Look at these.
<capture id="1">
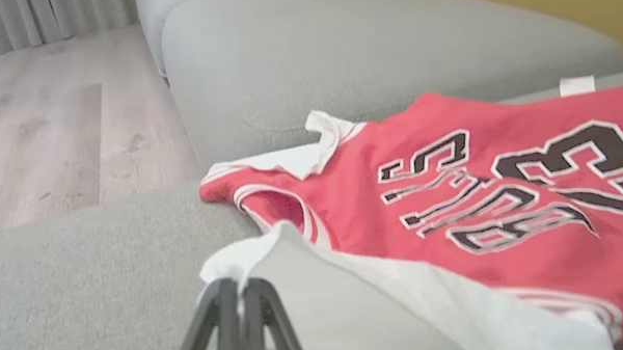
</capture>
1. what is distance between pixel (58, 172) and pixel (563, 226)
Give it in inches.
55.5 inches.
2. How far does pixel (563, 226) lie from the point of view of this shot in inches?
10.2 inches.
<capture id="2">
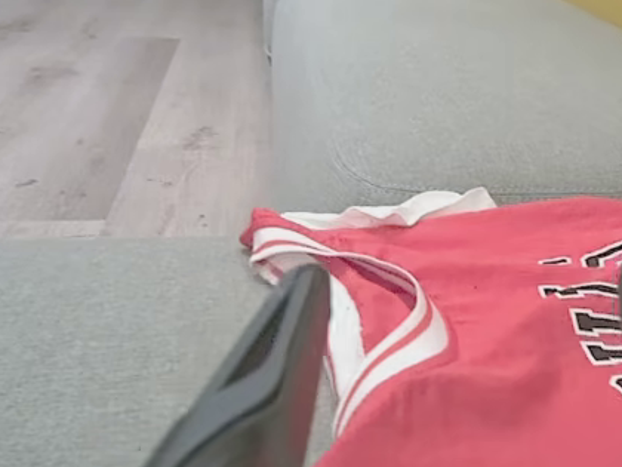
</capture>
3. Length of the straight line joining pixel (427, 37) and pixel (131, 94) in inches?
41.8 inches.
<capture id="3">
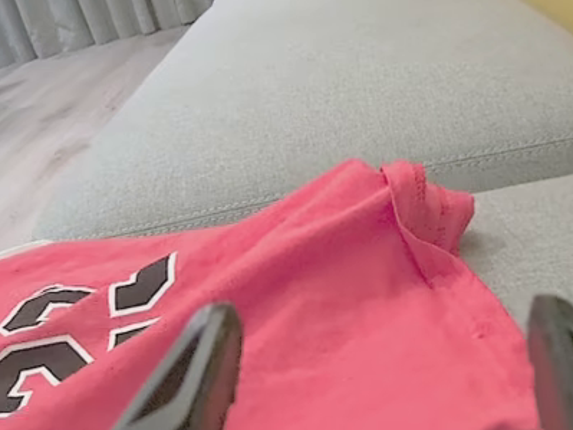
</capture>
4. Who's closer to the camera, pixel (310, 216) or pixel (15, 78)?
Pixel (310, 216).
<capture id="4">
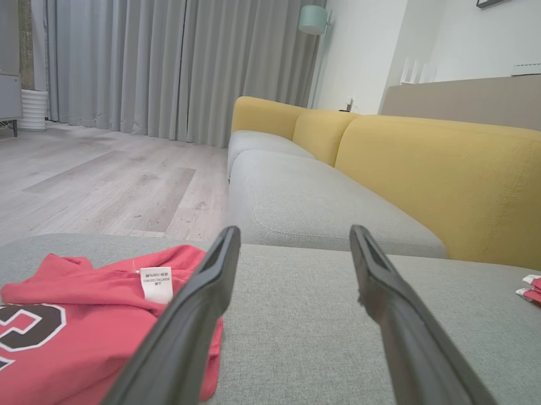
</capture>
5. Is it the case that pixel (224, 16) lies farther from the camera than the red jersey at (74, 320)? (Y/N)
Y.
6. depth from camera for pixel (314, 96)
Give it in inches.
129.2 inches.
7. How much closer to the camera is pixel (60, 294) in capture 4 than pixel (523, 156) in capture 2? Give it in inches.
14.1 inches.
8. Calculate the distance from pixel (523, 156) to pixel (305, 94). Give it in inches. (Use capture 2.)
11.8 inches.
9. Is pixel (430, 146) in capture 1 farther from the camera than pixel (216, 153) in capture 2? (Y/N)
N.
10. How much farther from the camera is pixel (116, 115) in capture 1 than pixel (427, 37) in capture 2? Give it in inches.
36.4 inches.
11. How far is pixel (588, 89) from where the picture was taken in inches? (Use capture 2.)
27.1 inches.
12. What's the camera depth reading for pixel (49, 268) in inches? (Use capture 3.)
15.7 inches.
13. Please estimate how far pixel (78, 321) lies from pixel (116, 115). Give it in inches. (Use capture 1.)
64.3 inches.
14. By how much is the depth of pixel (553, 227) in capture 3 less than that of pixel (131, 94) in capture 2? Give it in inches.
57.0 inches.
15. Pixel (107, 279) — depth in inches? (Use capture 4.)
9.9 inches.
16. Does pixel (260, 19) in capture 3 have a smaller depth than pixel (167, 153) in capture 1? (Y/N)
Y.
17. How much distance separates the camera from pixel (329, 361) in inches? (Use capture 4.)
9.1 inches.
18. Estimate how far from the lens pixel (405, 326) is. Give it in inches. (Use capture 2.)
10.8 inches.
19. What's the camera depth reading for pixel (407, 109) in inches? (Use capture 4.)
61.0 inches.
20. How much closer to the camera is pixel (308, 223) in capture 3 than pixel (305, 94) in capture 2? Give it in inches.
20.1 inches.
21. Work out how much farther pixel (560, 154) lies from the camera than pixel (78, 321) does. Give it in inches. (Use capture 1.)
3.4 inches.
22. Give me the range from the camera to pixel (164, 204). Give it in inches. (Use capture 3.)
23.0 inches.
